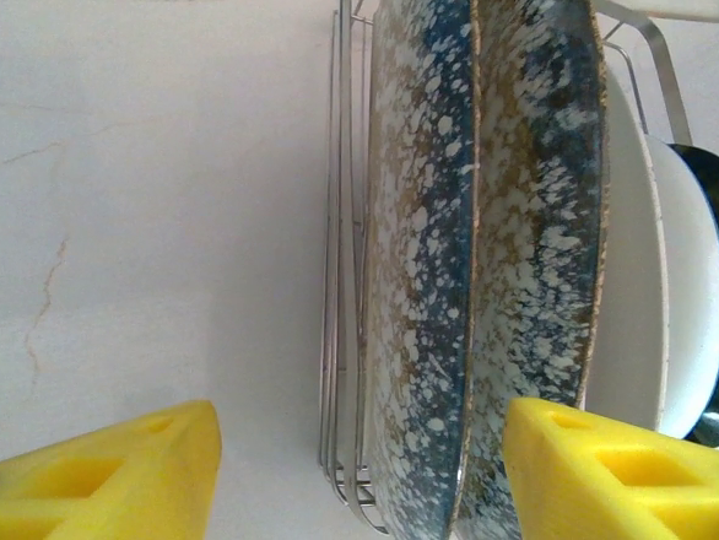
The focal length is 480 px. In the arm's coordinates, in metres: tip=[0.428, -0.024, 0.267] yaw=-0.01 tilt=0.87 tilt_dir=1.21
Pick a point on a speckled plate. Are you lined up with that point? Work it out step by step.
Speckled plate: at (503, 54)
Where the gripper would land if lowered straight down: (218, 424)
Gap right in the image ≈ 0.045 m
Gap up in the image ≈ 0.100 m
Image right, in the arm's axes = (cos(yaw), sin(yaw)) = (cos(-0.01), sin(-0.01)) = (1.000, -0.010)
Image up, in the arm's axes = (-sin(yaw), cos(yaw)) = (0.010, 1.000)
Move = gap right × image right + gap up × image up = 0.045 × (1.000, -0.010) + 0.100 × (0.010, 1.000) = (0.046, 0.100) m
Target = tip + move = (0.428, -0.024) + (0.046, 0.100) = (0.474, 0.076) m
Distance to move = √(0.046² + 0.100²) = 0.110 m
Lined up (within 0.02 m)? 0.110 ≥ 0.02, so no
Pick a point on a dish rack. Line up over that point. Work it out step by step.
Dish rack: at (342, 365)
Where the gripper would land if lowered straight down: (218, 424)
Gap right in the image ≈ 0.084 m
Gap up in the image ≈ 0.040 m
Image right, in the arm's axes = (cos(yaw), sin(yaw)) = (cos(-0.01), sin(-0.01)) = (1.000, -0.010)
Image up, in the arm's axes = (-sin(yaw), cos(yaw)) = (0.010, 1.000)
Move = gap right × image right + gap up × image up = 0.084 × (1.000, -0.010) + 0.040 × (0.010, 1.000) = (0.084, 0.039) m
Target = tip + move = (0.428, -0.024) + (0.084, 0.039) = (0.512, 0.015) m
Distance to move = √(0.084² + 0.039²) = 0.093 m
Already lined up (within 0.02 m)? 0.093 ≥ 0.02, so no
